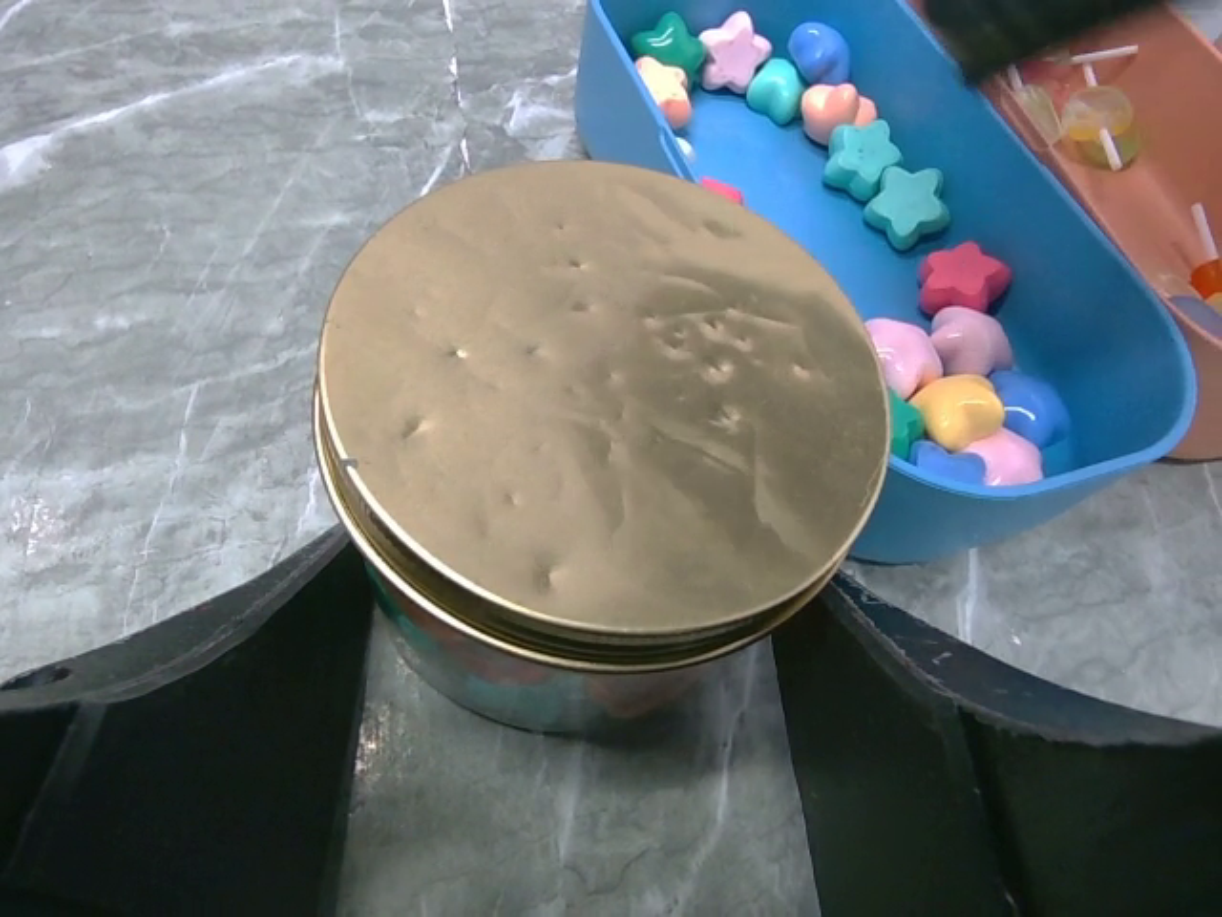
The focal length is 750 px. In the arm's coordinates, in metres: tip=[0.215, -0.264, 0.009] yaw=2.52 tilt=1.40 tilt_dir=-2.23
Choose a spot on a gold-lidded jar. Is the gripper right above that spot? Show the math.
Gold-lidded jar: pixel (600, 400)
Spot straight below the gripper: (578, 552)
Error right in the picture ≈ -0.006 m (as if seen from straight overhead; perspective puts the point's pixel right of the landing spot)
Error up in the picture ≈ 0.000 m
Picture right, in the arm's axes = (cos(yaw), sin(yaw)) = (cos(2.52), sin(2.52)) = (-0.813, 0.582)
Picture up, in the arm's axes = (-sin(yaw), cos(yaw)) = (-0.582, -0.813)
Move = error right * picture right + error up * picture up = -0.006 * (-0.813, 0.582) + 0.000 * (-0.582, -0.813) = (0.005, -0.003) m
Goal = tip + move = (0.215, -0.264) + (0.005, -0.003) = (0.220, -0.267) m
Distance to move = sqrt(0.005^2 + (-0.003)^2) = 0.006 m
Lined up (within 0.02 m)? 0.006 < 0.02, so yes
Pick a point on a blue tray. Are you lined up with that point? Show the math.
Blue tray: pixel (1089, 325)
Spot straight below the gripper: (578, 552)
Error right in the picture ≈ 0.125 m
Error up in the picture ≈ 0.065 m
Picture right, in the arm's axes = (cos(yaw), sin(yaw)) = (cos(2.52), sin(2.52)) = (-0.813, 0.582)
Picture up, in the arm's axes = (-sin(yaw), cos(yaw)) = (-0.582, -0.813)
Move = error right * picture right + error up * picture up = 0.125 * (-0.813, 0.582) + 0.065 * (-0.582, -0.813) = (-0.139, 0.020) m
Goal = tip + move = (0.215, -0.264) + (-0.139, 0.020) = (0.076, -0.244) m
Distance to move = sqrt((-0.139)^2 + 0.020^2) = 0.140 m
Lined up (within 0.02 m)? 0.140 >= 0.02, so no
